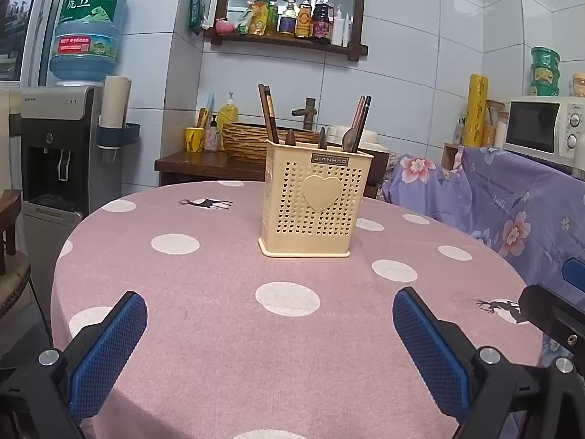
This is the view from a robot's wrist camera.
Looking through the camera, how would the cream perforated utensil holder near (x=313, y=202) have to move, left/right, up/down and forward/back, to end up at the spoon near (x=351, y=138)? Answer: 6.7cm to the right / 9.8cm up / 4.5cm forward
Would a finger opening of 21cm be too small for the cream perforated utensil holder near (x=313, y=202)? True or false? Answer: false
